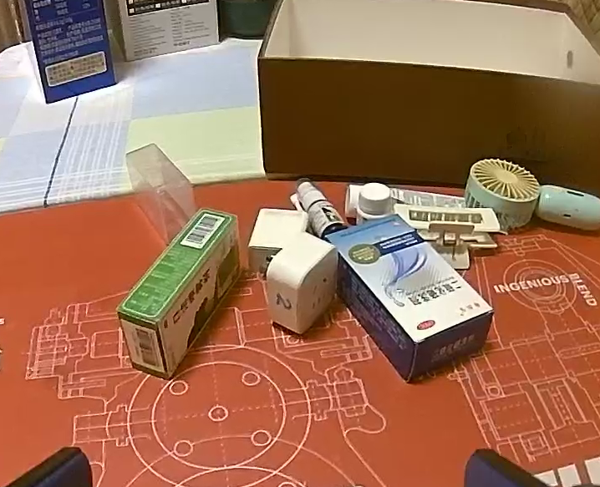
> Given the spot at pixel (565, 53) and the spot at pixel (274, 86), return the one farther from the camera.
spot at pixel (565, 53)
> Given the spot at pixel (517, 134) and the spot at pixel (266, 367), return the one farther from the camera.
spot at pixel (517, 134)
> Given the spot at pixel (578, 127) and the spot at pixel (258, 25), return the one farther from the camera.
spot at pixel (258, 25)
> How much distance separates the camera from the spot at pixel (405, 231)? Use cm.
45.5
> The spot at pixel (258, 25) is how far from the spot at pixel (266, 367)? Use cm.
57.5
